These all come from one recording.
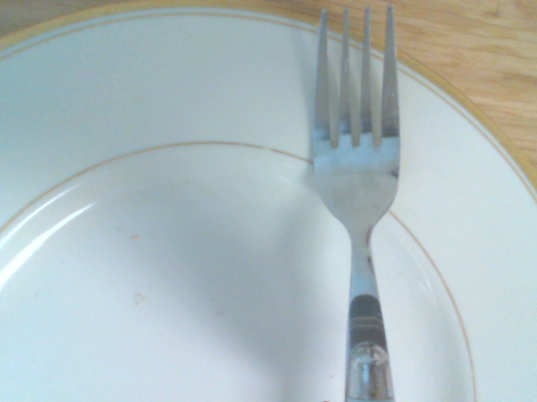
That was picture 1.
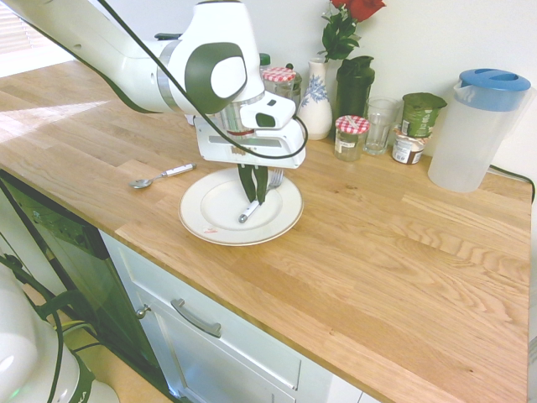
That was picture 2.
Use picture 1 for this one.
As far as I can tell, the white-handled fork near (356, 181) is 15.8 centimetres from the camera.
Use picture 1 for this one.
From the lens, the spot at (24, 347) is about 15.4 centimetres away.
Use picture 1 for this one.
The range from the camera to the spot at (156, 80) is 15.1 centimetres.
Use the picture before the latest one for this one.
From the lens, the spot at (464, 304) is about 16.7 centimetres away.
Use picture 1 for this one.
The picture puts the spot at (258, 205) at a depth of 16.7 centimetres.
